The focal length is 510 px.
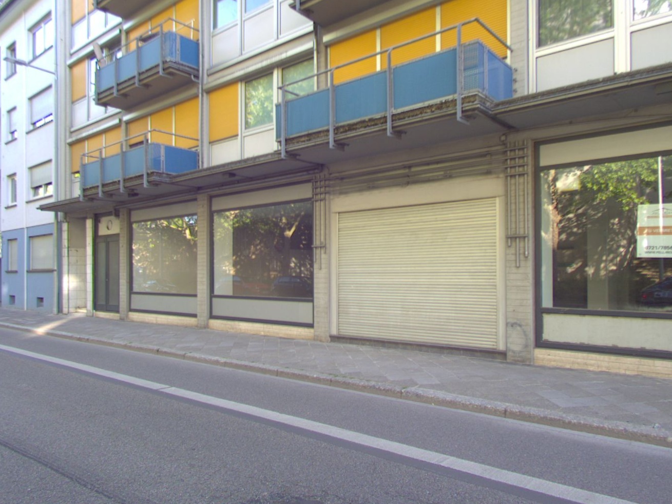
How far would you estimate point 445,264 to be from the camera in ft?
29.5

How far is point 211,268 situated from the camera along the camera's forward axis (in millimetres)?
12926

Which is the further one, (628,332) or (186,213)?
(186,213)

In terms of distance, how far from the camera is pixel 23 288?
66.8ft

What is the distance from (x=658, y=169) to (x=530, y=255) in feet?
7.83

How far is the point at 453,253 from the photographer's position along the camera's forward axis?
8900 mm

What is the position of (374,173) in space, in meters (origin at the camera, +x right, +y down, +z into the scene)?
(0.72, -1.45, 9.87)

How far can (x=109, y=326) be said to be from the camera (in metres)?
14.3

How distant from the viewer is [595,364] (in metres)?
7.52

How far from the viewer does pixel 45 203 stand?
62.7ft

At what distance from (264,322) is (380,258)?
3454 millimetres

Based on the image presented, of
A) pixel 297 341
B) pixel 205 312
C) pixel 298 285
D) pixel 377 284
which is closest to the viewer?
pixel 377 284

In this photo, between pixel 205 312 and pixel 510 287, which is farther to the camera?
pixel 205 312

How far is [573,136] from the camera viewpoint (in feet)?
25.5

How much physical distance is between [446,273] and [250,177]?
5.14 meters

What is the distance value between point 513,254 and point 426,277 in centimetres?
160

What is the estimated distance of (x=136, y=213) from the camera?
15279mm

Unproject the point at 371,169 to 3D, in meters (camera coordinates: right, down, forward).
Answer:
(0.67, -1.54, 9.92)

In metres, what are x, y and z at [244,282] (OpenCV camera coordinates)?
(-3.47, 1.12, 19.07)

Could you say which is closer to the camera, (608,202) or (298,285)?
(608,202)

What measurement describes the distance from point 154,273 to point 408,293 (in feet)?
32.1

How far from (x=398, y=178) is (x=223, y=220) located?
5.58 meters

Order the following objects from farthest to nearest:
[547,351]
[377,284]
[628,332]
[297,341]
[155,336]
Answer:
[155,336] → [297,341] → [377,284] → [547,351] → [628,332]
